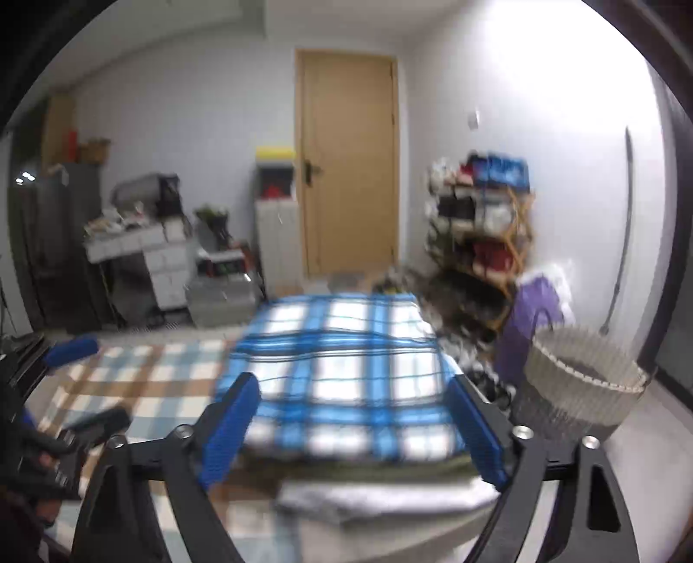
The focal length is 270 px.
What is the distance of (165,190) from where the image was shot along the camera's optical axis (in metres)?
1.36

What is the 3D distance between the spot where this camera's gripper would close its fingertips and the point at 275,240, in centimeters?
165.8

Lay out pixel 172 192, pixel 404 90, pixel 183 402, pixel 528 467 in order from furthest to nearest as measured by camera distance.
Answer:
pixel 404 90
pixel 172 192
pixel 183 402
pixel 528 467

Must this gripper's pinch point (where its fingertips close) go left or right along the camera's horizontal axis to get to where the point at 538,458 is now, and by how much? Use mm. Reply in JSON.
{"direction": "right", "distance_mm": 56}

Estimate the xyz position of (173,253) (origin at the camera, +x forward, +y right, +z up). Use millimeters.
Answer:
(1468, -1179, 275)

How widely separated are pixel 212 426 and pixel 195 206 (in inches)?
85.08

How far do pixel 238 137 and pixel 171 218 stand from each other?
31.96 inches

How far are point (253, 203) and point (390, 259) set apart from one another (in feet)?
4.08

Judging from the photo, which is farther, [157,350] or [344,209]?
[344,209]

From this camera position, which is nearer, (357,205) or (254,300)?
(254,300)

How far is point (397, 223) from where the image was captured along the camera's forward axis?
7.401 ft

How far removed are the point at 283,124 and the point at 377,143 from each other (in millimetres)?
777

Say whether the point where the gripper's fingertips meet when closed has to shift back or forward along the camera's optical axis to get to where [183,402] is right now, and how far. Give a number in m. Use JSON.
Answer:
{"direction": "forward", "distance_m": 0.239}

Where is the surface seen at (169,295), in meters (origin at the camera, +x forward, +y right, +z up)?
(1.546, -1.274, 0.001)

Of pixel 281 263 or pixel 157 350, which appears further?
pixel 281 263

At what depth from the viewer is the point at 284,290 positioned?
1.77m

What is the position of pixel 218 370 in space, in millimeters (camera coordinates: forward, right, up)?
(461, -261, -143)

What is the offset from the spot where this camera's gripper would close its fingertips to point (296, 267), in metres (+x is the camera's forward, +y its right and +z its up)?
(1.637, -0.388, 0.221)

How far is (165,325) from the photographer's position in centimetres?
148.8

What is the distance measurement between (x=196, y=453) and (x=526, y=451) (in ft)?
0.34

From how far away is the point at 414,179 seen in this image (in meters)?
2.02

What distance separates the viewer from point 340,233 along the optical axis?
7.017 feet

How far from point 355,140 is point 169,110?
1.58 m

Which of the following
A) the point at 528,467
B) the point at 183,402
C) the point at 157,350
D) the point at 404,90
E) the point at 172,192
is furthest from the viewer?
the point at 404,90

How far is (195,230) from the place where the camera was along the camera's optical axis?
172.9 cm

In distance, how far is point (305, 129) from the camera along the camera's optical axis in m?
1.77

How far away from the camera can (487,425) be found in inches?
3.22
